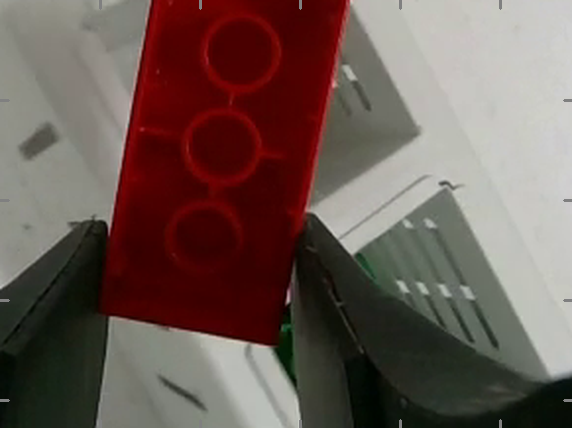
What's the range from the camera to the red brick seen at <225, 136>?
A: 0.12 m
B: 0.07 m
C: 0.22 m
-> A
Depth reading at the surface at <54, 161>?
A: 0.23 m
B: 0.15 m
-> A
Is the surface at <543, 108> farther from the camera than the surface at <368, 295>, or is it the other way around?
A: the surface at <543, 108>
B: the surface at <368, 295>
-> A
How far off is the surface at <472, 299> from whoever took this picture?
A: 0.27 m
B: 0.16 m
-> A
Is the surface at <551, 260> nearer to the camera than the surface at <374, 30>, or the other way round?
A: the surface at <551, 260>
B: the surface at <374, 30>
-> B
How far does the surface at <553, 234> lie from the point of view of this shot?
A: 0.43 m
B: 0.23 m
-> A
